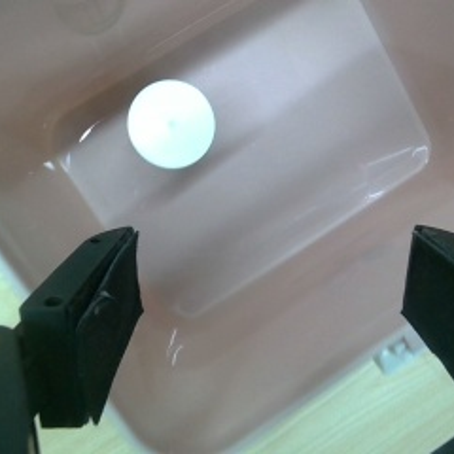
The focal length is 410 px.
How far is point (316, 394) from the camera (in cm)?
13.7
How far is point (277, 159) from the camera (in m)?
0.253
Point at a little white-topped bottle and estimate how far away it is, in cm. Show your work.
Position in the image: (171, 123)
Endpoints: (171, 80), (171, 169)
Apparent size = 169 - 80 = 89 px
Physical size ≈ 4.0 cm
Distance from the camera = focal length · physical size / apparent size = 410 · 4.0 / 89 = 18.4 cm
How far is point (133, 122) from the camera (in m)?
0.185
